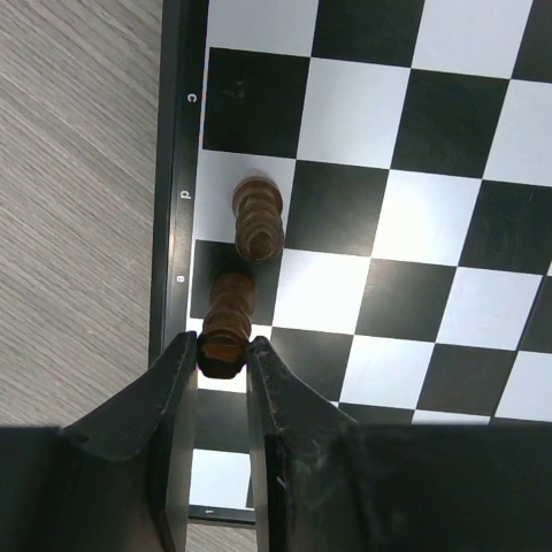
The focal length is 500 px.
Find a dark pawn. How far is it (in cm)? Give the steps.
Pixel: (227, 327)
Edge pixels: (203, 321), (251, 330)
Size in the image = sqrt((251 - 203)^2 + (330 - 321)^2) = 49 px
Real size ≈ 1.4 cm
Depth = focal length * real size / size in the image = 500 * 1.4 / 49 = 14.3 cm
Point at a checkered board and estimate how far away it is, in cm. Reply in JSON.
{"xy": [481, 137], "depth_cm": 16.1}
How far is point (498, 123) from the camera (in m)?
0.159
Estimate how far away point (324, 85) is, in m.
0.157
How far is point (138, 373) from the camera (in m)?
0.220
